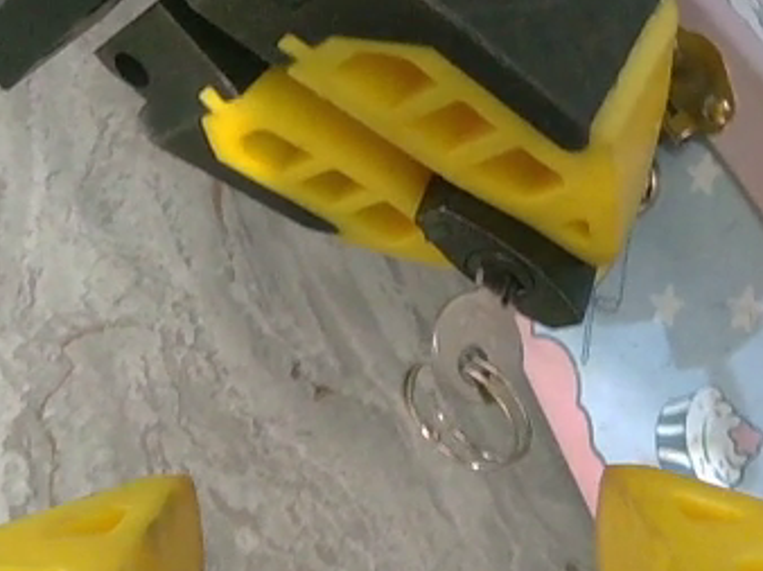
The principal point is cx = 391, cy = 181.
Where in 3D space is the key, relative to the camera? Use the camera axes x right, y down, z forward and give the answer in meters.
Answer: (0.018, 0.040, 0.220)
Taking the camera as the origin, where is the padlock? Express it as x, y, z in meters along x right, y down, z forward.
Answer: (0.017, 0.010, 0.131)
